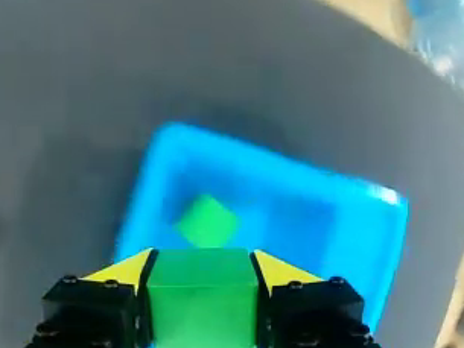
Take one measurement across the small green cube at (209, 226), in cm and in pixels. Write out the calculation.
Physical span ≈ 3.2 cm
Endpoints: (187, 208), (228, 241)
Apparent span = √((228 - 187)² + (241 - 208)²) = 53 px
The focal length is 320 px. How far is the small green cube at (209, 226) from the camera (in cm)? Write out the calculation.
Distance = focal length · physical span / apparent span = 320 · 3.2 / 53 = 19.3 cm
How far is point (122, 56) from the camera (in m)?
0.22
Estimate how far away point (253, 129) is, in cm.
23.7
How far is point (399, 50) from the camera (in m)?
0.28
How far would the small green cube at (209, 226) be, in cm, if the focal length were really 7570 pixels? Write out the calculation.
Distance = focal length · physical span / apparent span = 7570 · 3.2 / 53 = 457.1 cm
